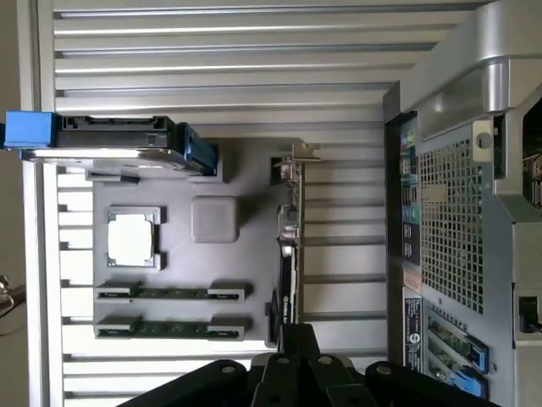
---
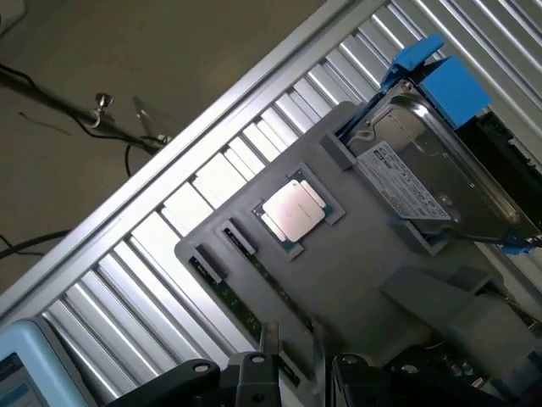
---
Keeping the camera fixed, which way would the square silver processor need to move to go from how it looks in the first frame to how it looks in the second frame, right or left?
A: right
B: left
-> A
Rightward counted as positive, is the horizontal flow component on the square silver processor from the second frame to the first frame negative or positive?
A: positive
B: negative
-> B
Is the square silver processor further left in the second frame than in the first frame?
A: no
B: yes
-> A
